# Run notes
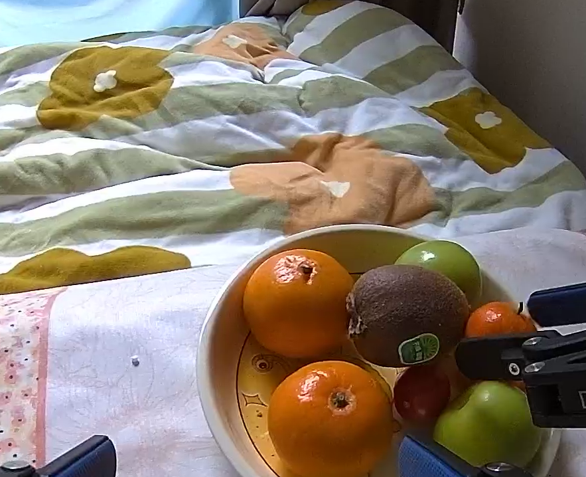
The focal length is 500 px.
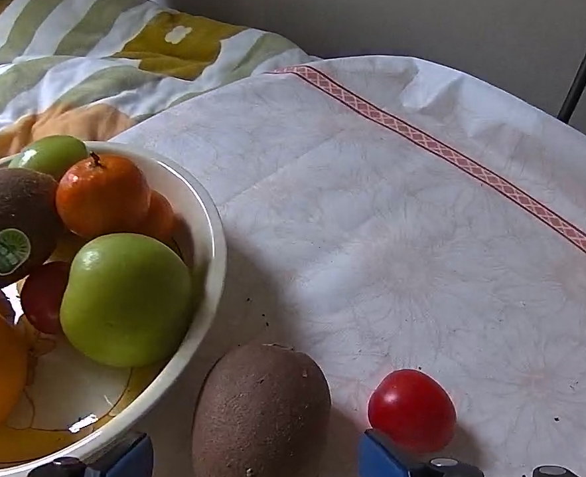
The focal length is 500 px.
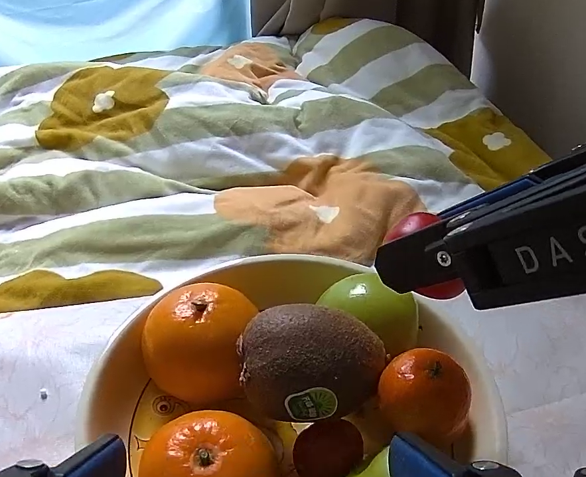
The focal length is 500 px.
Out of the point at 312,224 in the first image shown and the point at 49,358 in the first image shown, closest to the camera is the point at 49,358 in the first image shown.
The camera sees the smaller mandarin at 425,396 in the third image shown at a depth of 181 mm.
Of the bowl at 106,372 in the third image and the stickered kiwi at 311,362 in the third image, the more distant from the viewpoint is the bowl.
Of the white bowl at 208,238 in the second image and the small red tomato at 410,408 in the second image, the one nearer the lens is the small red tomato.
